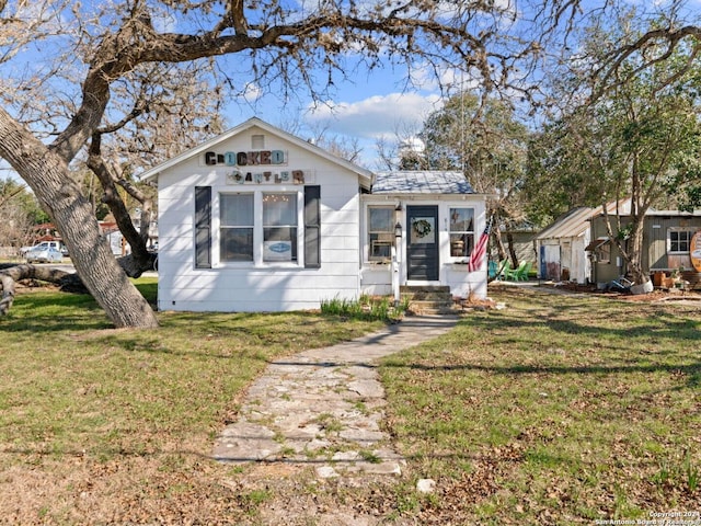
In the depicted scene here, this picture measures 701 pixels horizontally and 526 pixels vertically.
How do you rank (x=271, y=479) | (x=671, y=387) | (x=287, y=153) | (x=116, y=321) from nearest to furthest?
(x=271, y=479)
(x=671, y=387)
(x=116, y=321)
(x=287, y=153)

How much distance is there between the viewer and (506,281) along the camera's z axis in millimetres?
24609

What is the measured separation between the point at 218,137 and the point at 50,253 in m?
35.6

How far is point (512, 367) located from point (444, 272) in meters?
6.84

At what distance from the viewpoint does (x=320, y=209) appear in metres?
11.9

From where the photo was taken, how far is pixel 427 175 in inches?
587

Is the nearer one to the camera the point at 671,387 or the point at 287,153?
the point at 671,387

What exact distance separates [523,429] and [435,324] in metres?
5.96

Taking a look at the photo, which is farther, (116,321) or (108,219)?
(108,219)

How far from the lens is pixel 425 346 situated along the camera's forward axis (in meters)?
7.96

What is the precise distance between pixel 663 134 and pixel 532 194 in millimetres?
10810

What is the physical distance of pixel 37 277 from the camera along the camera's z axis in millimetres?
16359

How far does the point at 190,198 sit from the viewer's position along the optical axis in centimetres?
1200

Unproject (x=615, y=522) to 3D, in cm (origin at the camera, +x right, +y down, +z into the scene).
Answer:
(146, 143, 296)

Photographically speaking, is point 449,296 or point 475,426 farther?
point 449,296

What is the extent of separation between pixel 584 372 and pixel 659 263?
1456cm

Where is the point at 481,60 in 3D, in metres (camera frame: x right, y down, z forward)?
(2.09, -3.22, 8.57)

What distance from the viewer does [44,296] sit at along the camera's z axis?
1473 centimetres

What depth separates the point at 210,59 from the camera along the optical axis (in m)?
9.94

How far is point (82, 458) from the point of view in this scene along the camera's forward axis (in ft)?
12.6

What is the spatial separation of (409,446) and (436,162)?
23517mm

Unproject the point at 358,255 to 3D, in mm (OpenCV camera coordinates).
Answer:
(186, -161, 12188)

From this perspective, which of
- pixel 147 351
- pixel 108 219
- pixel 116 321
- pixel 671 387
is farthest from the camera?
pixel 108 219
